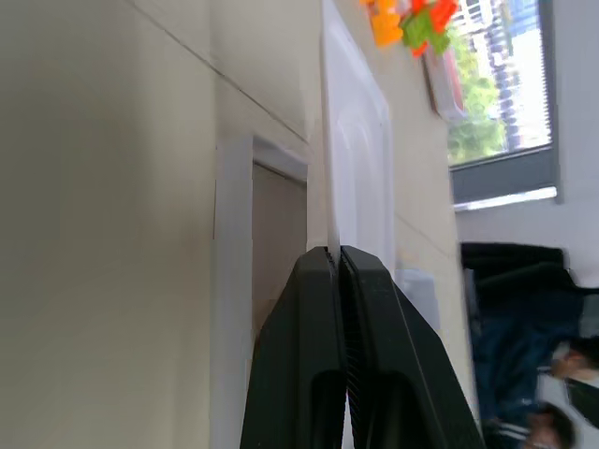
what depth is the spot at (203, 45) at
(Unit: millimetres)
About 155 millimetres from the camera.
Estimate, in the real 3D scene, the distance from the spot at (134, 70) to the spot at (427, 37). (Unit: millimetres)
Straight line: 418 millimetres.
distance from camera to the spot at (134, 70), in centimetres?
About 12.5 centimetres from the camera.
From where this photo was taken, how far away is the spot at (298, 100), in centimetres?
About 21.5 centimetres from the camera.
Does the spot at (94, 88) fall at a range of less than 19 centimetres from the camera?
Yes
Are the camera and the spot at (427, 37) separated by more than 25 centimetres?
Yes
